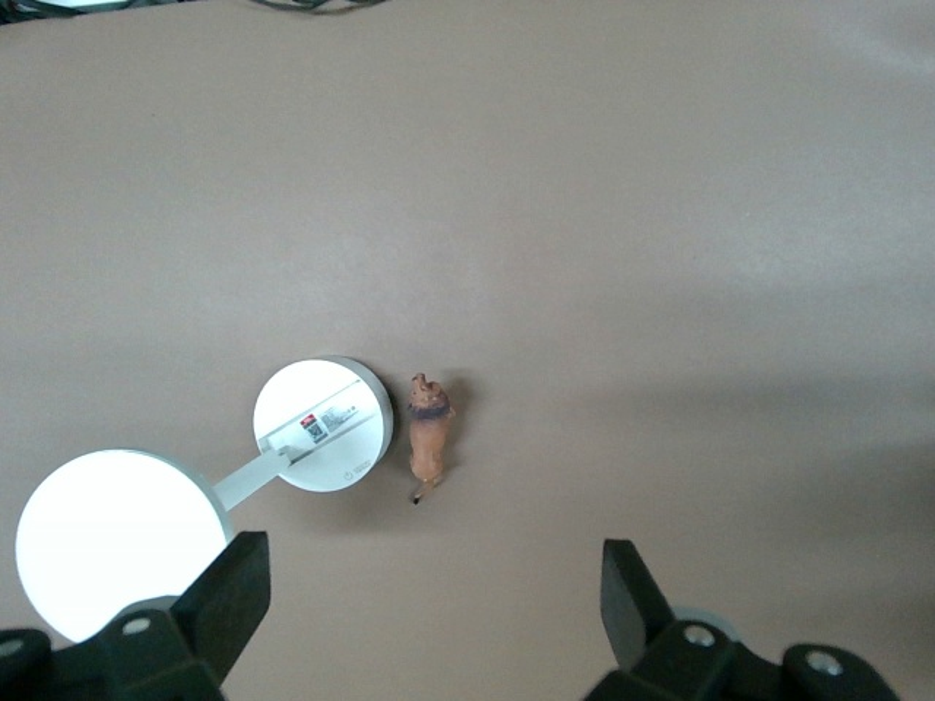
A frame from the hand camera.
Question: Going 400 mm along the direction the fingers point: short of the lion statue at (x=430, y=446) still?
A) Yes
B) No
Answer: B

Question: Which sits nearest the claw tips: the small white disc at (x=322, y=424) or the larger white disc at (x=114, y=542)?
A) the larger white disc
B) the small white disc
Answer: A

Question: Relative to the gripper, how far over to the left or right is the lion statue at (x=430, y=446)?
A) right by 25 mm
B) left by 25 mm
Answer: B

